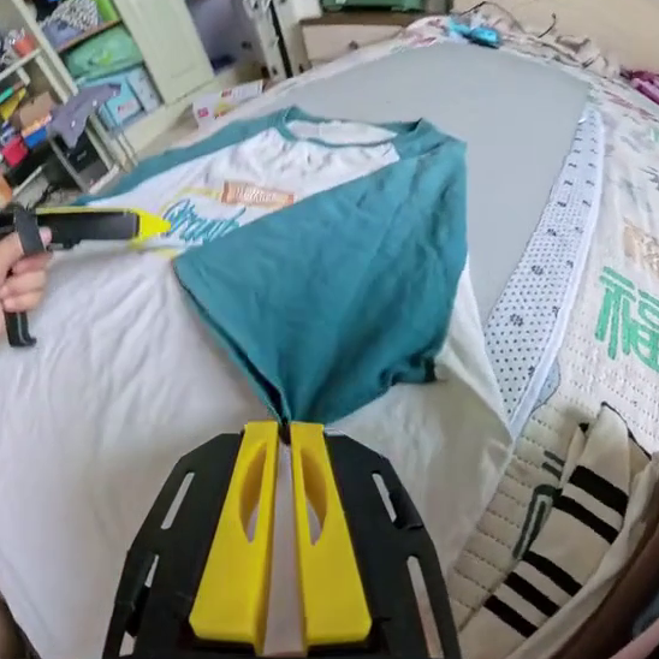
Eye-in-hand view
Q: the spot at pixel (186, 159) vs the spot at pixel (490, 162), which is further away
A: spot at pixel (186, 159)
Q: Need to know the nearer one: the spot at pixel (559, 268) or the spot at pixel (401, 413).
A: spot at pixel (401, 413)
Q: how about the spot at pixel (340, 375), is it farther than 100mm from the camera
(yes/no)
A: yes
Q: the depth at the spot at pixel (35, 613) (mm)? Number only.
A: 156
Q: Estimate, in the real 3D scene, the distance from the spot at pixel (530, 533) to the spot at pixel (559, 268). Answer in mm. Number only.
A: 263
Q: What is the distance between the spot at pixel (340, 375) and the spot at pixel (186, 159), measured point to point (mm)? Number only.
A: 514
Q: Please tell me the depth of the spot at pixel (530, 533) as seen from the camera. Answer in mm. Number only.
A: 194
